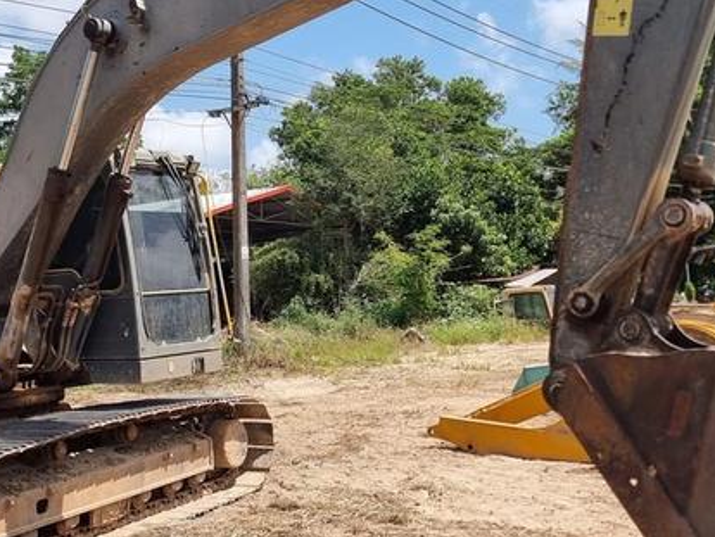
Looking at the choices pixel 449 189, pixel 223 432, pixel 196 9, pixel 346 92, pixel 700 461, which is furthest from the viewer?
pixel 346 92

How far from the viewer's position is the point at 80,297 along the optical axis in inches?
270

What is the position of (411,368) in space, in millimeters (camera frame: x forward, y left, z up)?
(18157, -869, -1611)

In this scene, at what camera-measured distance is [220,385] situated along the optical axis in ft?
55.1

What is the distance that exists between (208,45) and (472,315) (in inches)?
804

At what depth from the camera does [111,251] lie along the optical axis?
7094mm

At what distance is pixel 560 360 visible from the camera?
4.37m

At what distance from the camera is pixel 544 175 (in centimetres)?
3288

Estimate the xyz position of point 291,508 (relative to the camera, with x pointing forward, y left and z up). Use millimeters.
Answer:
(7395, 449, -1579)

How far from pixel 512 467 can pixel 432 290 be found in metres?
17.0

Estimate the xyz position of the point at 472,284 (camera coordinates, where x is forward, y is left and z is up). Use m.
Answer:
(27.89, -2.86, -0.36)

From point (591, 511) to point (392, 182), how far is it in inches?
829

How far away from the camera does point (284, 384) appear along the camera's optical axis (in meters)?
16.6

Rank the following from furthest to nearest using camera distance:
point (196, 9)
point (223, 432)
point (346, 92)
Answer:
1. point (346, 92)
2. point (223, 432)
3. point (196, 9)

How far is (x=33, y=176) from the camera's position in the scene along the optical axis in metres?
6.16

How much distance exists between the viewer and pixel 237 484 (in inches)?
329

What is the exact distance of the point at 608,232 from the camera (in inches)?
170

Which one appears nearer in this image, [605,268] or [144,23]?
[605,268]

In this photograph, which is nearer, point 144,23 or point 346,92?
point 144,23

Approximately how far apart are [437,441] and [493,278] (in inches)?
722

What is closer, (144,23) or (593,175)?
(593,175)

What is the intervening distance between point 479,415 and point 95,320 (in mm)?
3720

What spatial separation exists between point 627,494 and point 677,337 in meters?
0.62
